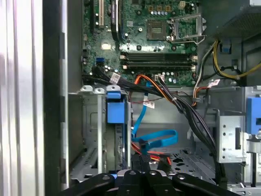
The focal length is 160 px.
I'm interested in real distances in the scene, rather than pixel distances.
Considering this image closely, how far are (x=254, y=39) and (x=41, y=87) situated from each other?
0.465 meters

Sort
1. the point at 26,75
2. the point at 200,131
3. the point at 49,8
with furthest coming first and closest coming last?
the point at 26,75 > the point at 200,131 > the point at 49,8

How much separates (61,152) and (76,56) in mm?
175

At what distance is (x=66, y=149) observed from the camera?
19.7cm

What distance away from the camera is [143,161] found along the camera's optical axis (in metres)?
0.145

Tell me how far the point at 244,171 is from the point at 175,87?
19.6 centimetres

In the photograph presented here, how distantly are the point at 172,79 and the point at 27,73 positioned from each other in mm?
323

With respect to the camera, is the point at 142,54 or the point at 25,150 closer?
the point at 142,54

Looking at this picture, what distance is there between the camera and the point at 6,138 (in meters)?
0.361

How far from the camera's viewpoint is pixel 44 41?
0.611ft

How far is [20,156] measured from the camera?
0.363 metres

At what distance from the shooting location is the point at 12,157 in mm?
362

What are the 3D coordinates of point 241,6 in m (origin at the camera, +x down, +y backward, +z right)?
(-0.129, -0.222, 0.155)

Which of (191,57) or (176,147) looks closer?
(191,57)

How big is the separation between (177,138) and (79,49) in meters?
0.243

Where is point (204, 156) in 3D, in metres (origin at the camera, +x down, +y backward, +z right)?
(0.111, -0.316, 0.148)

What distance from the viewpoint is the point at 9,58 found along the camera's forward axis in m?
0.360

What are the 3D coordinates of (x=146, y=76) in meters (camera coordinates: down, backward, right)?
(-0.044, -0.309, 0.033)

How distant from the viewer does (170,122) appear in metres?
0.367

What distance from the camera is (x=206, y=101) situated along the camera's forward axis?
0.930 ft

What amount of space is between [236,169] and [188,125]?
15.2 cm

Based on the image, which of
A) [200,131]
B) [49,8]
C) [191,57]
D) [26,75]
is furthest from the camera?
[26,75]

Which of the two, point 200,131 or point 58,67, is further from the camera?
point 200,131
